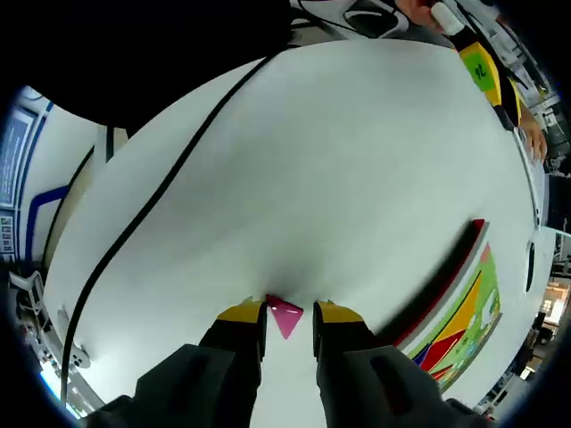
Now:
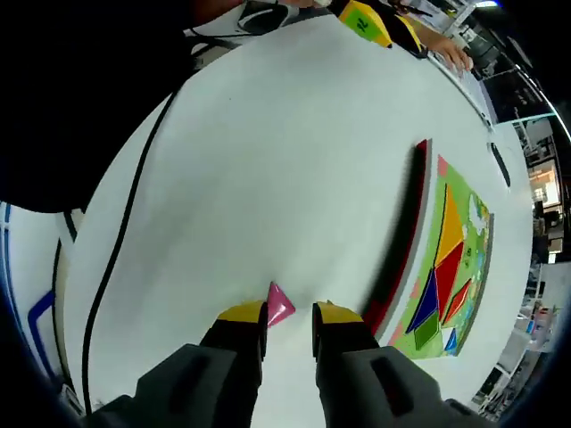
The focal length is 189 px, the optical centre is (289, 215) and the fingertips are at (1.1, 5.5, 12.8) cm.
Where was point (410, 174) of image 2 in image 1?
[455, 246]
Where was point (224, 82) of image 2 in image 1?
[319, 70]
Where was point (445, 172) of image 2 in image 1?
[485, 261]
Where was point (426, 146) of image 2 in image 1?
[480, 228]
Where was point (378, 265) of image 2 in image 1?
[392, 314]
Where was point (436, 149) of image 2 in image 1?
[488, 236]
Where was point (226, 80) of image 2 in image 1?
[322, 69]
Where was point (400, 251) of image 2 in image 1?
[414, 313]
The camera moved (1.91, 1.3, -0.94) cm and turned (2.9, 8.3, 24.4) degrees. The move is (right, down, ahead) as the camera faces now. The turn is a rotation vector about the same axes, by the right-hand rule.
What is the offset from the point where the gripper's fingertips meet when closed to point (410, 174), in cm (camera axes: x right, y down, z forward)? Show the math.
Match in image 1: (455, 246)
Lens distortion: too large to triangulate
Depth: about 16.3 cm
Right of the camera: about 12.6 cm
Down from the camera: about -4.3 cm
Offset = (right, down, depth) - fingertips = (12.6, -4.3, 16.3) - (1.1, 5.5, 12.8) = (11.5, -9.8, 3.5) cm
Between the fingers? no
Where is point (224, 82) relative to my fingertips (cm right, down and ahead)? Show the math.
Match in image 1: (319, 70)
Lens distortion: too large to triangulate
Depth: about 15.0 cm
Right of the camera: about -6.7 cm
Down from the camera: about -13.8 cm
Offset = (right, down, depth) - fingertips = (-6.7, -13.8, 15.0) - (1.1, 5.5, 12.8) = (-7.8, -19.3, 2.2) cm
Between the fingers? no
